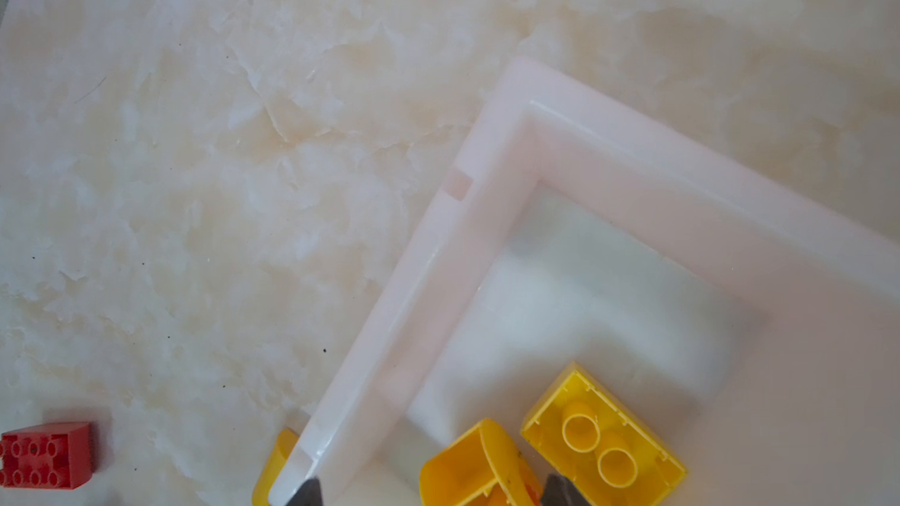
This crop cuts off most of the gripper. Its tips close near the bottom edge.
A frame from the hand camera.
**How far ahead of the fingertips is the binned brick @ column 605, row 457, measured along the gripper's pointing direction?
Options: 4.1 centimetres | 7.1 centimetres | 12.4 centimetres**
4.1 centimetres

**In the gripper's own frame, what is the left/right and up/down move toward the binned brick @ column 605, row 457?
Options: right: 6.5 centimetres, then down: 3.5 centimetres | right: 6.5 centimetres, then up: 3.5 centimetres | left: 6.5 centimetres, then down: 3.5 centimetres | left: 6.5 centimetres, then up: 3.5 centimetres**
right: 6.5 centimetres, then down: 3.5 centimetres

